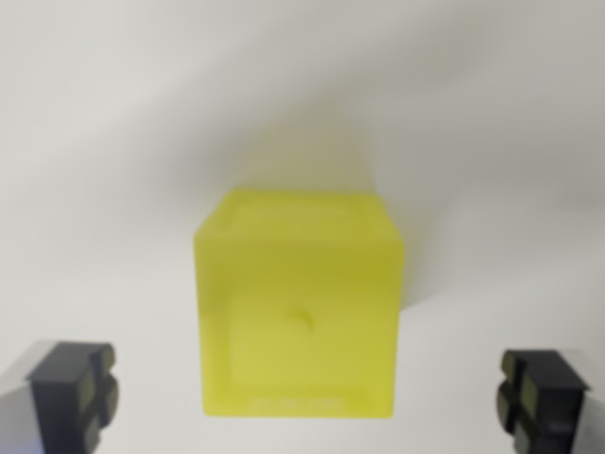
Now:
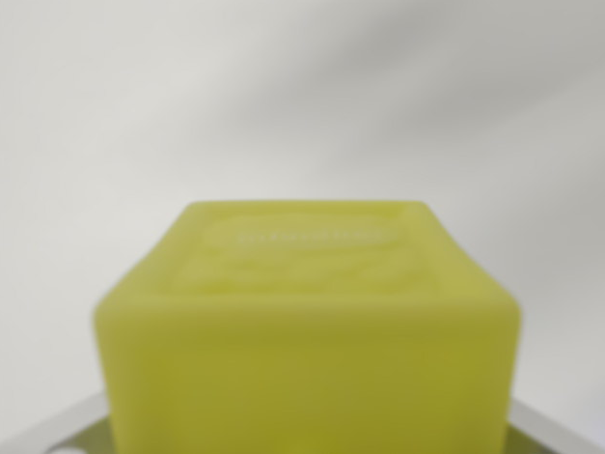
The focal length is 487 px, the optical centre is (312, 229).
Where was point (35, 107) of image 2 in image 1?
out of view
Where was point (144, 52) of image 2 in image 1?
[4, 64]
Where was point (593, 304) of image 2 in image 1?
out of view
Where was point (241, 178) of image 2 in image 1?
[176, 277]
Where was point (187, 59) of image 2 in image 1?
[80, 78]
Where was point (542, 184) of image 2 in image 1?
out of view
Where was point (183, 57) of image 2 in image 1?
[73, 74]
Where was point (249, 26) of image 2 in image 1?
[189, 24]
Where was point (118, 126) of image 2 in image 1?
out of view
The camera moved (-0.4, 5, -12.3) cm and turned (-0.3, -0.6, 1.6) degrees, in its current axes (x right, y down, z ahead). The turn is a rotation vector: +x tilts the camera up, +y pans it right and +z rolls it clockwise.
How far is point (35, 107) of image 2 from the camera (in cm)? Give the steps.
Same point in image 1: out of view, so can't triangulate
Estimated depth ≈ 29.5 cm
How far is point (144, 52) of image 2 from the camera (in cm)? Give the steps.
Same point in image 1: (4, 64)
Lens distortion: small
With the camera's turn undone = (4, 64) rotated by (0.3, 0.6, -1.6) degrees = (6, 71)
Disparity in x = 6 − 144 = -138 px
Pixels from centre = 6 − 312 = -306 px
Depth = (focal length × move right − pixels from centre × move ahead) / disparity = (487 × (-0.4) − (-306) × (-12.3)) / (-138) = (-194.8 − 3763.8) / (-138) = -3958.6 / (-138) = 28.7 cm
